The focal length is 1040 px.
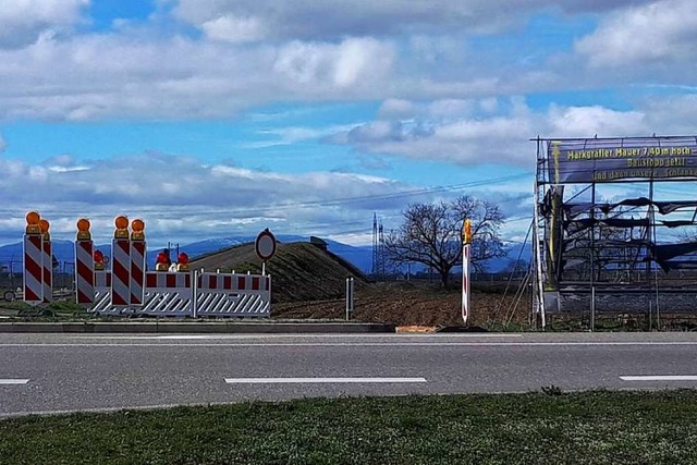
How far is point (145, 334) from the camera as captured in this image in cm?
1528

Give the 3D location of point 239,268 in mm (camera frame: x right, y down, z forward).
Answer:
(-4310, 1415, 40812)

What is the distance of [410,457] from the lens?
6430 mm

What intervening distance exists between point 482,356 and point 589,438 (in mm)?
5603

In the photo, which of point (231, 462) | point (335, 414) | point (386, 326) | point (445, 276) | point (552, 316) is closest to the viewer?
point (231, 462)

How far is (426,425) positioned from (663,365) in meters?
5.63

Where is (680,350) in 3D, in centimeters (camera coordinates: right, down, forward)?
(432, 153, 1352)

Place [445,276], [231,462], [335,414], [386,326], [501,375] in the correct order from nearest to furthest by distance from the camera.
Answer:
[231,462] < [335,414] < [501,375] < [386,326] < [445,276]

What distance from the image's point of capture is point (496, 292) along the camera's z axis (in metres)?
44.6

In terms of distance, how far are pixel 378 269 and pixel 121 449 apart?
5978cm

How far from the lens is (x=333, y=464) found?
20.5 ft

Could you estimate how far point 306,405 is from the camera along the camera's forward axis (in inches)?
322

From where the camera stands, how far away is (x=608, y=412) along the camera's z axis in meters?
7.95

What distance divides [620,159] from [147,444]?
1978cm

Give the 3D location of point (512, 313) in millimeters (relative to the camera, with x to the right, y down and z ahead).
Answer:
(4134, 2033, 26141)

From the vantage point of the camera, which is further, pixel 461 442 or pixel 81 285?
pixel 81 285

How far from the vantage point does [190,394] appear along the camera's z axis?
9.64m

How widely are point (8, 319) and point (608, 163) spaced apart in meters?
14.5

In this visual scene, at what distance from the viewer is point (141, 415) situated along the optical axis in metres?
7.86

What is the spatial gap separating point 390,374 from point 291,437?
4.25m

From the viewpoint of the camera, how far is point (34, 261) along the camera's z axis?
17219 millimetres

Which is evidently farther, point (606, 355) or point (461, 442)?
point (606, 355)

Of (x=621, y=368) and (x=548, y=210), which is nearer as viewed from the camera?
(x=621, y=368)
